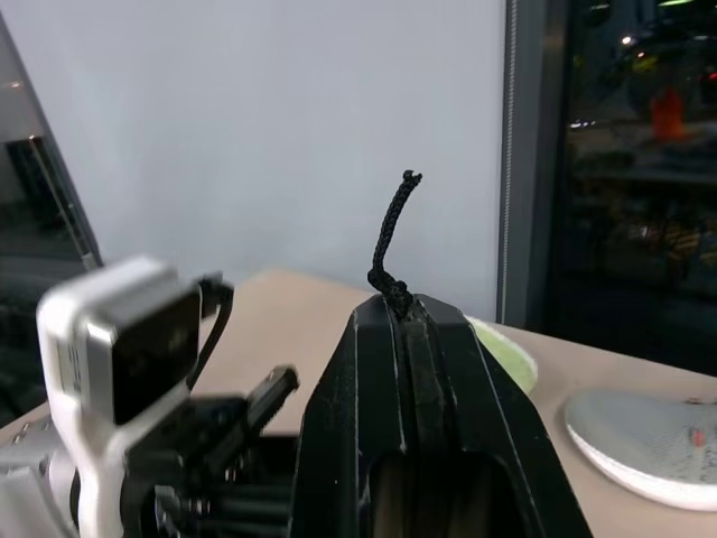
Measure the point at (424, 406) to the point at (123, 303), straight line. (in millimeters) Answer in JSON.
Answer: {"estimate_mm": 115}
What's the distance from my viewpoint to the point at (161, 438), in millimeters? Answer in JSON.
Answer: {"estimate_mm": 152}
how far between the point at (161, 438) and the point at (133, 480)
(in millimeters) Answer in JSON.
Answer: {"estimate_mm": 15}
Pick the farther one: the point at (424, 406) or the point at (142, 308). Answer in JSON.
Answer: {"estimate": "point at (142, 308)"}
How far is the point at (133, 480) from me, looking through this camera, in millimeters? Answer in JSON.
Answer: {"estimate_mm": 145}
Give me the depth of the point at (123, 303). (in millimeters) Answer in JSON.
Answer: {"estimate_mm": 142}
